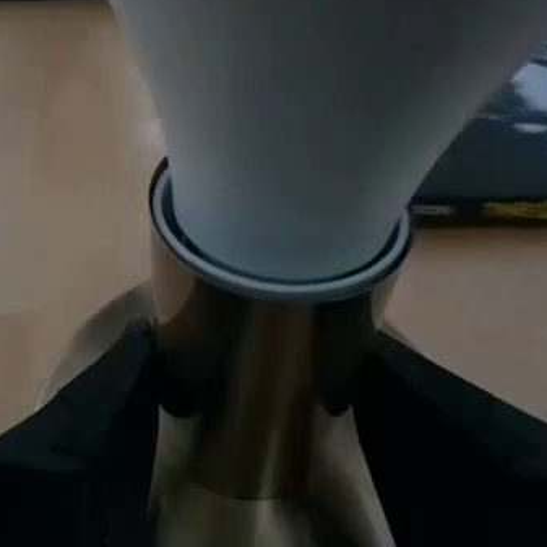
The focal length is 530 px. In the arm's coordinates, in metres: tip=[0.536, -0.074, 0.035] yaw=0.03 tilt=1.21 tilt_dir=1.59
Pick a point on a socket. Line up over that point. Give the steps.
Socket: pixel (262, 401)
Spot straight below the gripper: (244, 434)
Gap right in the image: about -0.002 m
Gap up in the image: about -0.023 m, ignoring height (the point only appears above the landing spot because of the viewpoint)
Image right, in the arm's axes = (cos(yaw), sin(yaw)) = (cos(0.03), sin(0.03)) = (1.000, 0.030)
Image up, in the arm's axes = (-sin(yaw), cos(yaw)) = (-0.030, 1.000)
Move = gap right * image right + gap up * image up = -0.002 * (1.000, 0.030) + (-0.023) * (-0.030, 1.000) = (-0.001, -0.023) m
Target = tip + move = (0.536, -0.074) + (-0.001, -0.023) = (0.535, -0.097) m
Length of the move = sqrt((-0.001)^2 + (-0.023)^2) = 0.023 m
Lined up already (within 0.02 m)? 0.023 >= 0.02, so no
